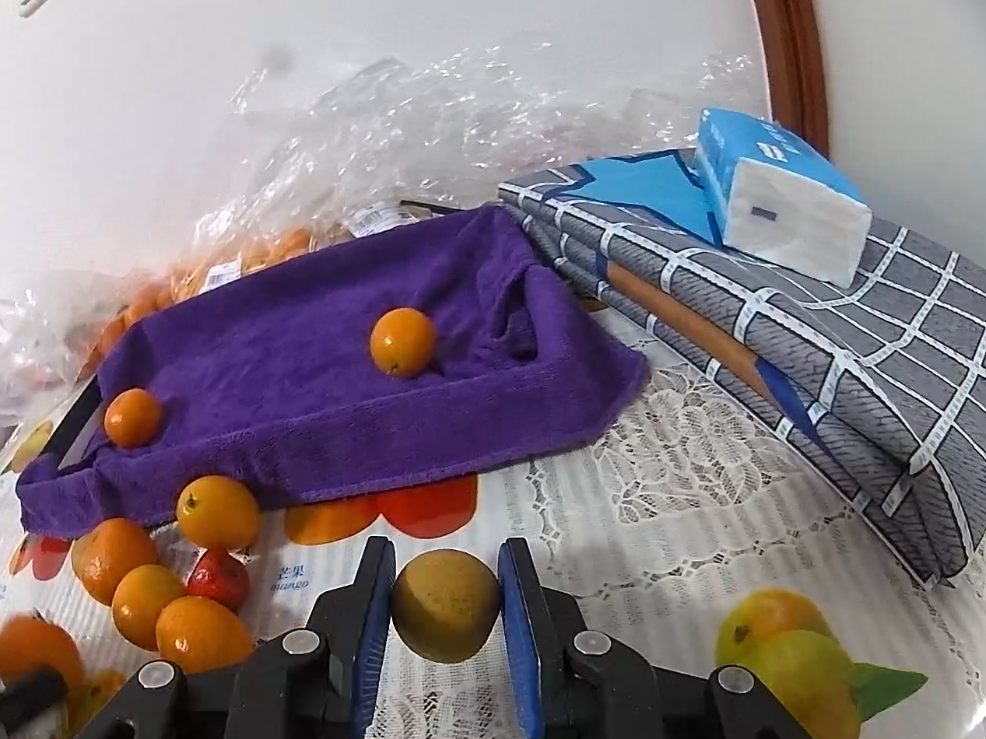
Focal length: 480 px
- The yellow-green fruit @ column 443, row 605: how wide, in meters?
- My estimate is 0.026 m.
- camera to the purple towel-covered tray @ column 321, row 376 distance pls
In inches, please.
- Its depth is about 10.2 in.
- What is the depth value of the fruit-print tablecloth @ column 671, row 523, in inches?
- It's about 5.8 in away.
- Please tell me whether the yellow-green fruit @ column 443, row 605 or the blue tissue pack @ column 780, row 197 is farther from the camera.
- The blue tissue pack is the more distant one.
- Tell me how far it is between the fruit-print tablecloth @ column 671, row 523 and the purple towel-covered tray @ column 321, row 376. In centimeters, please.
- Looks like 19.4 cm.
